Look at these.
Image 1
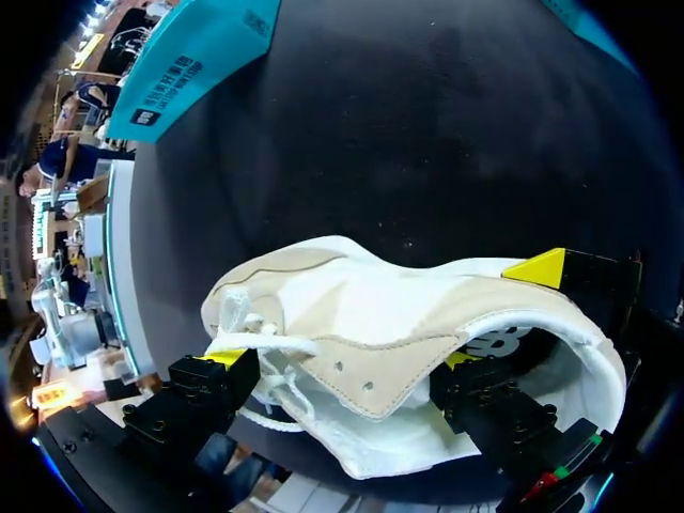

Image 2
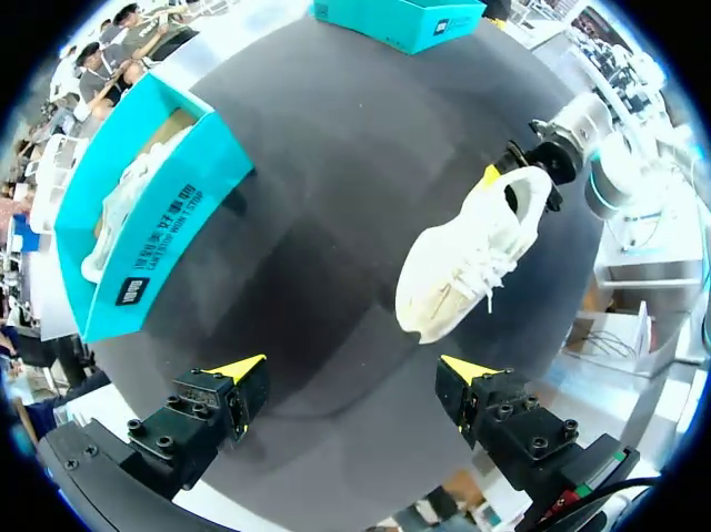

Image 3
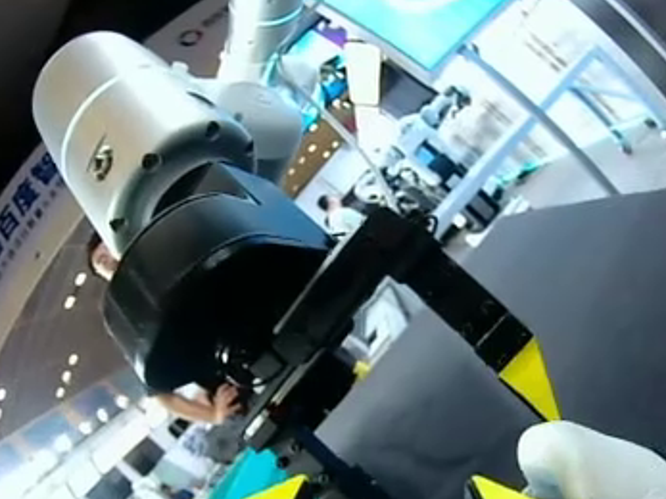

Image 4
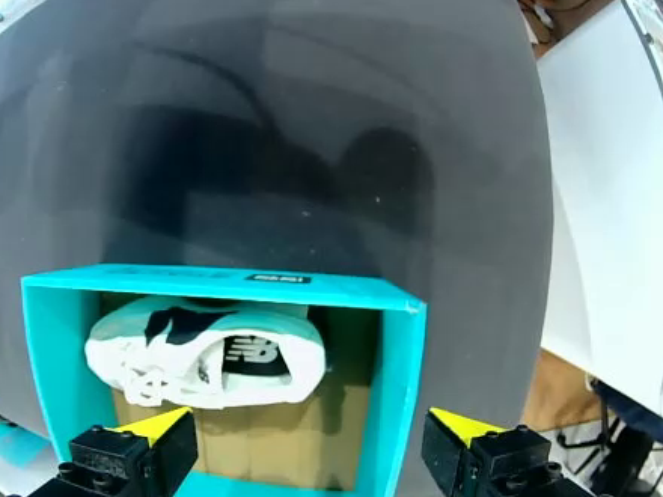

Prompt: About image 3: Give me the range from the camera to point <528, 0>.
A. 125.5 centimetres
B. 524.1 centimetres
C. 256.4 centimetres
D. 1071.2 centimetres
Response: C. 256.4 centimetres

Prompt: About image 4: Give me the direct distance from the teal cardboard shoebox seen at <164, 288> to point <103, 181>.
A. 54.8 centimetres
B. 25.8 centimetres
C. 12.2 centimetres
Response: B. 25.8 centimetres

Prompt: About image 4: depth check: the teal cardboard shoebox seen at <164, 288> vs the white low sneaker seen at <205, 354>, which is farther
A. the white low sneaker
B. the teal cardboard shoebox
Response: A. the white low sneaker

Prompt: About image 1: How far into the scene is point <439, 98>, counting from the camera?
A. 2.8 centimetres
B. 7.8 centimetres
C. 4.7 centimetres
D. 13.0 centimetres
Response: D. 13.0 centimetres

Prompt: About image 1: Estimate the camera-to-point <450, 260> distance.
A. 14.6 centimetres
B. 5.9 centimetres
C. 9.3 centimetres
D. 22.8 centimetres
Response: A. 14.6 centimetres

